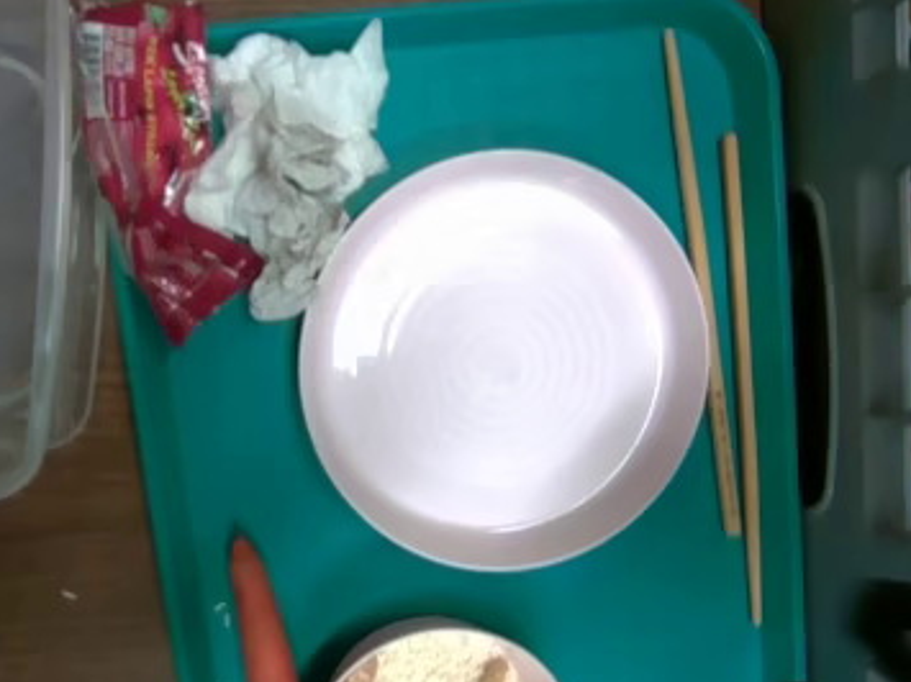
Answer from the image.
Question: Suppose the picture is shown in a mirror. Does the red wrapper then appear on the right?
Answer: Yes

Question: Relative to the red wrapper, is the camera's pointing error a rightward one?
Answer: Yes

